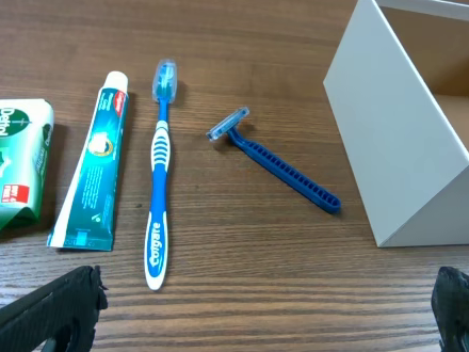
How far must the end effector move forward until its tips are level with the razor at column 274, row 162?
17.1 centimetres
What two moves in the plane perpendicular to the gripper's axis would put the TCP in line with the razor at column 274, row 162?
right by 0.4 centimetres and down by 4.8 centimetres
